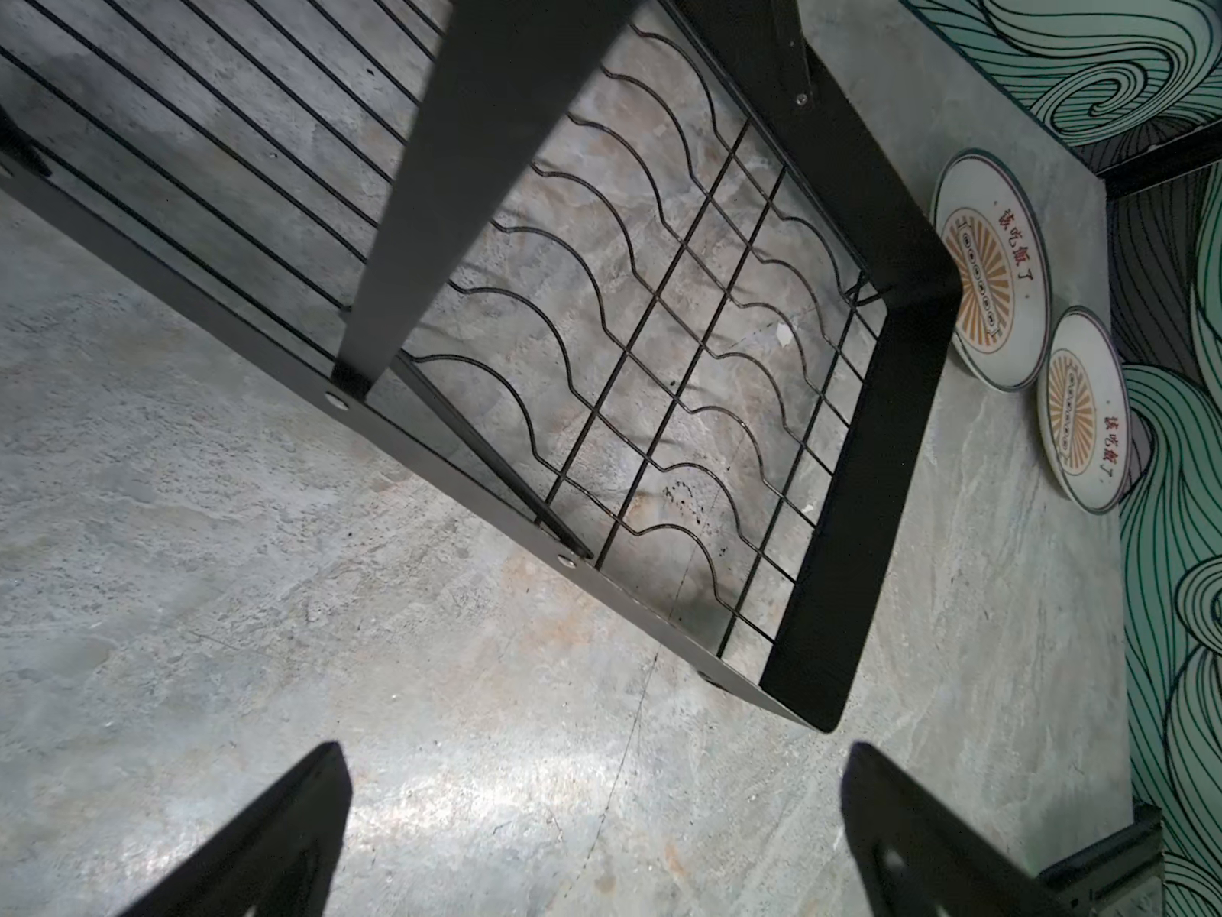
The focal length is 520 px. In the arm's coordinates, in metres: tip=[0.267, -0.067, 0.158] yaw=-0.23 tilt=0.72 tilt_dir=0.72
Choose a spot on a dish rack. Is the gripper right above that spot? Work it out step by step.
Dish rack: pixel (638, 335)
Going straight down, the gripper lands at: (432, 627)
Gap right in the image ~ 0.100 m
Gap up in the image ~ 0.135 m
Image right, in the arm's axes = (cos(yaw), sin(yaw)) = (cos(-0.23), sin(-0.23)) = (0.974, -0.228)
Image up, in the arm's axes = (-sin(yaw), cos(yaw)) = (0.228, 0.974)
Move = gap right * image right + gap up * image up = 0.100 * (0.974, -0.228) + 0.135 * (0.228, 0.974) = (0.128, 0.109) m
Target = tip + move = (0.267, -0.067) + (0.128, 0.109) = (0.395, 0.042) m
Length of the move = sqrt(0.128**2 + 0.109**2) = 0.168 m
Lined up (within 0.02 m)? 0.168 >= 0.02, so no
